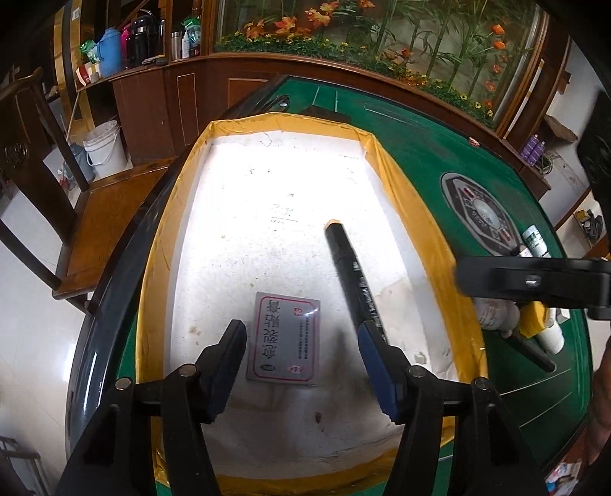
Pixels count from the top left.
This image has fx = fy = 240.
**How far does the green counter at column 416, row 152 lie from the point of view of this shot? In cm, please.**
About 31.8 cm.

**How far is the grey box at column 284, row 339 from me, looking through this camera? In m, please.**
I'd estimate 0.135 m.

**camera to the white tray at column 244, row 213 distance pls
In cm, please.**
Close to 18.3 cm.

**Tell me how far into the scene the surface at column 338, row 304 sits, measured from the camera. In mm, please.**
I'd say 153 mm.

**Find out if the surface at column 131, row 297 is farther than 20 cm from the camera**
No.

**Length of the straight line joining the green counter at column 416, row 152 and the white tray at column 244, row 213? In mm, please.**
Best guess: 303 mm.

